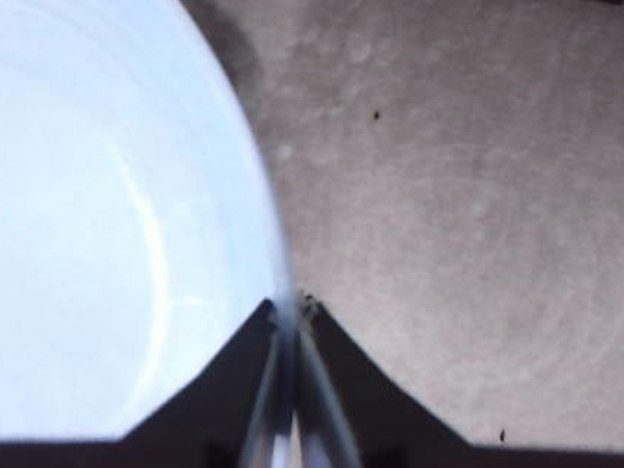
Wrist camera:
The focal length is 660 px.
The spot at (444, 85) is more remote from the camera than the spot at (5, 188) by 5.2 in.
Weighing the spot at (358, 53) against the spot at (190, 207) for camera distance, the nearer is the spot at (190, 207).
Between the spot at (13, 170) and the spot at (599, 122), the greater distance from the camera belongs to the spot at (599, 122).
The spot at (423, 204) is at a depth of 13.0 in.
